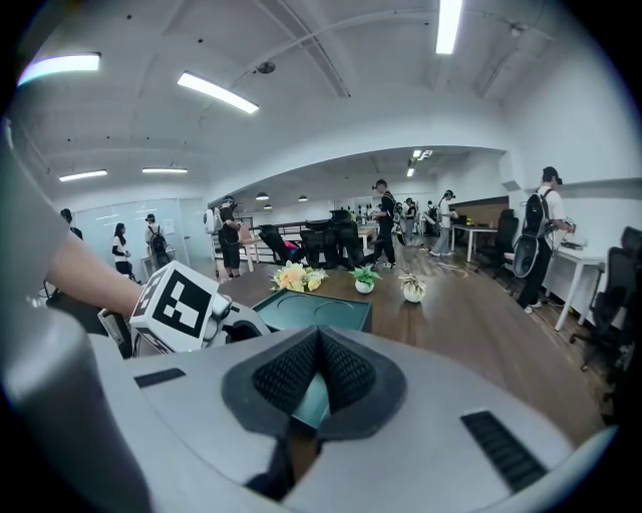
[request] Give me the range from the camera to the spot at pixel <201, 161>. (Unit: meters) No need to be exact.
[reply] 3.77
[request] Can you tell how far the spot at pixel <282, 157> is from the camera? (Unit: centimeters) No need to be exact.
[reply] 291
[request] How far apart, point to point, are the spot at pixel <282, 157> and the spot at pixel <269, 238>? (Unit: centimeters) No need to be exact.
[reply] 197
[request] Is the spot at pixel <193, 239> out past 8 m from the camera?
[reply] No.
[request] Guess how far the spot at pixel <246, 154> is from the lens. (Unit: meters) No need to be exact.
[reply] 3.24
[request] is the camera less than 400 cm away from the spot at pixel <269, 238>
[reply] Yes.
